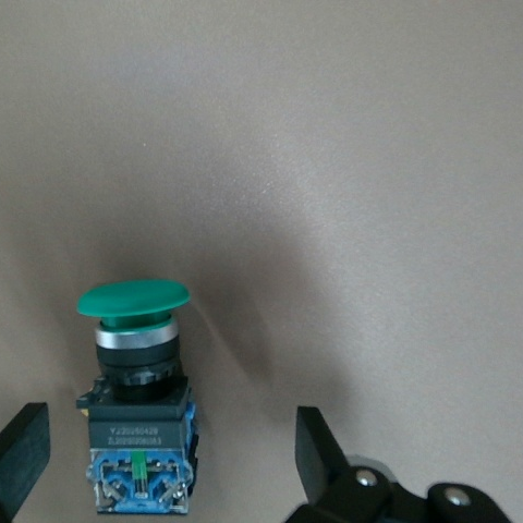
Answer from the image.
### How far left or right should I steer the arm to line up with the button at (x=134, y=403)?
12 mm to the left

